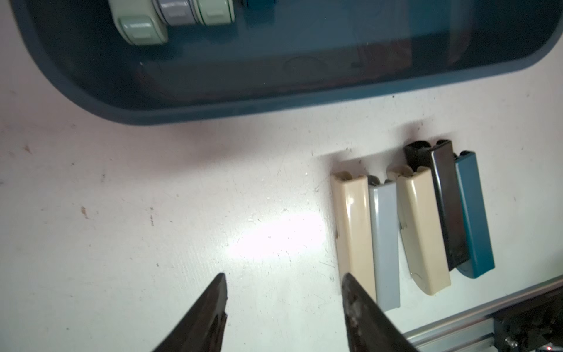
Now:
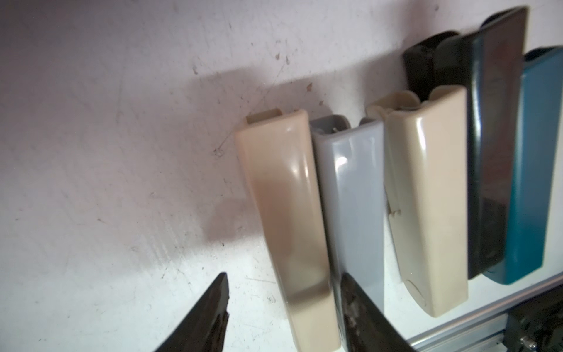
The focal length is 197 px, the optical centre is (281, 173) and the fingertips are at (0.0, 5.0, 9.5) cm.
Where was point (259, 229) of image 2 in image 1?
[330, 233]
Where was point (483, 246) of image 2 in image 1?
[454, 248]
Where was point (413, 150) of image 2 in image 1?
[411, 196]
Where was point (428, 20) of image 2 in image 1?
[415, 133]
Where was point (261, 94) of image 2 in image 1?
[338, 164]
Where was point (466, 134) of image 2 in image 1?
[435, 190]
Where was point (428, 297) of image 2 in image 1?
[427, 283]
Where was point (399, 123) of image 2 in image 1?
[403, 182]
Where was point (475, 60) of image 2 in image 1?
[433, 159]
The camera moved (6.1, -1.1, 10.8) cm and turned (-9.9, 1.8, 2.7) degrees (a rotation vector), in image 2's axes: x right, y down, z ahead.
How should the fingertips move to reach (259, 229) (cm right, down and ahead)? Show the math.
In image 1: (330, 233)
Lens distortion: small
Without the rotation = (330, 233) rotated by (9.9, -1.8, -2.7) degrees = (324, 195)
Parallax in x = 324 - 259 = 65 px
Pixels from centre = 324 - 281 = 43 px
Depth = (focal length × move right - pixels from centre × move ahead) / parallax = (197 × 6.1 - 43 × 10.8) / 65 = (1201.7 - 464.4) / 65 = 737.3 / 65 = 11.3 cm
Right of the camera ≈ -1.3 cm
Down from the camera ≈ 3.0 cm
Offset = (right, down, depth) - fingertips = (-1.3, 3.0, 11.3) - (0.0, 5.0, 9.5) = (-1.3, -2.0, 1.8) cm
Would the fingertips close on that exact spot? no
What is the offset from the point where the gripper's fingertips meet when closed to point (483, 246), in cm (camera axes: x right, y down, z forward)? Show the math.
In image 1: (454, 248)
Lens distortion: small
Without the rotation = (454, 248) rotated by (9.9, -1.8, -2.7) degrees = (438, 202)
Parallax in x = 438 - 483 = -45 px
Pixels from centre = 438 - 281 = 157 px
Depth = (focal length × move right - pixels from centre × move ahead) / parallax = (197 × 6.1 - 157 × 10.8) / (-45) = (1201.7 - 1695.6) / (-45) = -493.9 / (-45) = 11.0 cm
Right of the camera ≈ 11.3 cm
Down from the camera ≈ 3.9 cm
Offset = (right, down, depth) - fingertips = (11.3, 3.9, 11.0) - (0.0, 5.0, 9.5) = (11.3, -1.1, 1.5) cm
Would the fingertips close on that exact spot? no
